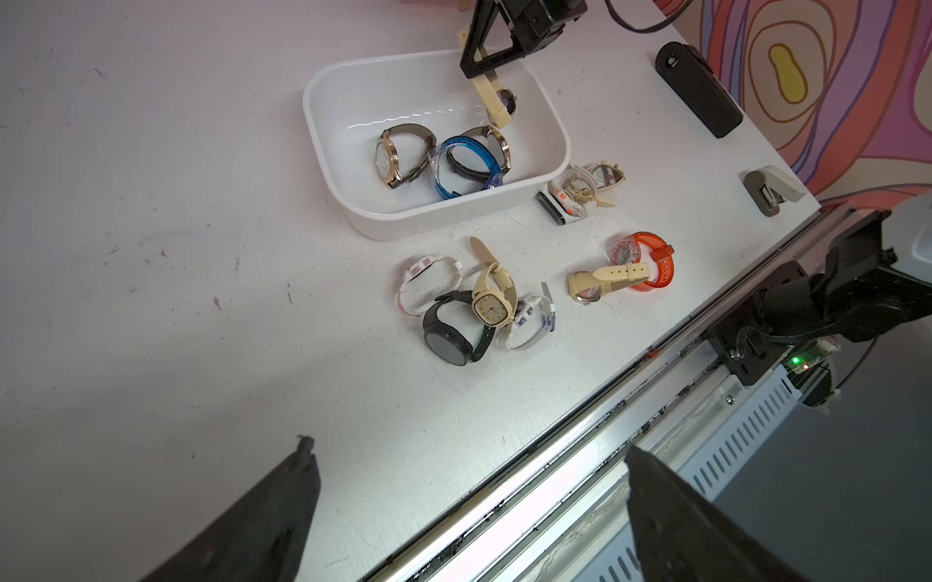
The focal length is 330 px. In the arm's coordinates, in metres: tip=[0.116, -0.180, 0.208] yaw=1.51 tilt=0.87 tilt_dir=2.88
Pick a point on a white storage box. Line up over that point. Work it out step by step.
White storage box: pixel (367, 95)
Going straight down, the gripper lands at: (414, 439)
Gap right in the image ~ -0.067 m
Gap up in the image ~ 0.309 m
Image right, in the arm's axes = (cos(yaw), sin(yaw)) = (cos(1.51), sin(1.51)) = (0.061, 0.998)
Image up, in the arm's axes = (-sin(yaw), cos(yaw)) = (-0.998, 0.061)
Move = gap right * image right + gap up * image up = -0.067 * (0.061, 0.998) + 0.309 * (-0.998, 0.061) = (-0.312, -0.048) m
Target = tip + move = (0.116, -0.180) + (-0.312, -0.048) = (-0.196, -0.228) m
Length of the move = sqrt((-0.312)**2 + (-0.048)**2) = 0.316 m
Lined up already (within 0.02 m)? 0.316 >= 0.02, so no
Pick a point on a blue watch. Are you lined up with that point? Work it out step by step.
Blue watch: pixel (467, 142)
Going straight down, the gripper lands at: (414, 439)
Gap right in the image ~ 0.041 m
Gap up in the image ~ 0.278 m
Image right, in the arm's axes = (cos(yaw), sin(yaw)) = (cos(1.51), sin(1.51)) = (0.061, 0.998)
Image up, in the arm's axes = (-sin(yaw), cos(yaw)) = (-0.998, 0.061)
Move = gap right * image right + gap up * image up = 0.041 * (0.061, 0.998) + 0.278 * (-0.998, 0.061) = (-0.275, 0.058) m
Target = tip + move = (0.116, -0.180) + (-0.275, 0.058) = (-0.159, -0.122) m
Length of the move = sqrt((-0.275)**2 + 0.058**2) = 0.281 m
Lined up (within 0.02 m)? 0.281 >= 0.02, so no
